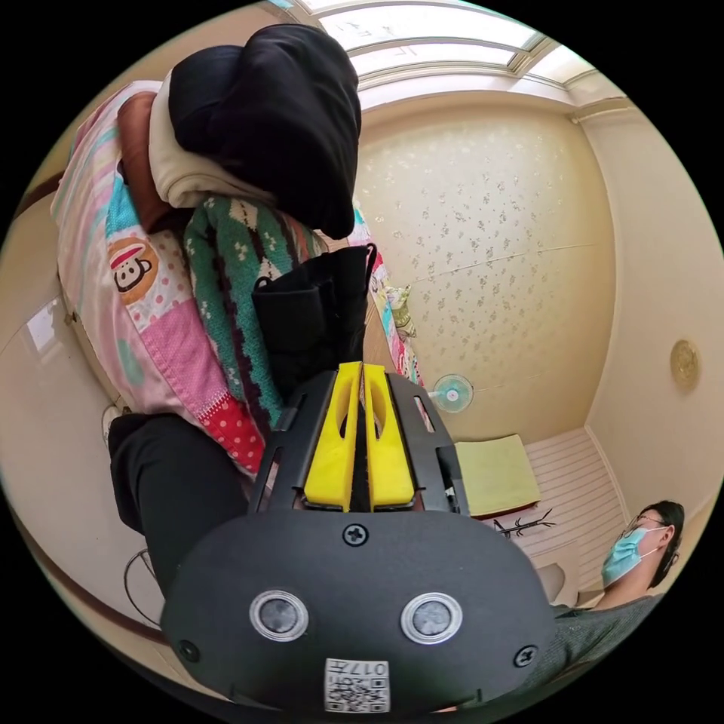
For the surface at column 280, row 314 versus the surface at column 519, row 305, the deeper object is the surface at column 519, row 305.
The depth of the surface at column 534, row 361 is 1.9 meters.
Of the two, the surface at column 406, row 210 and the surface at column 420, row 529, the farther is the surface at column 406, row 210.
The estimated depth of the surface at column 399, row 262 from the camera is 1.6 meters.
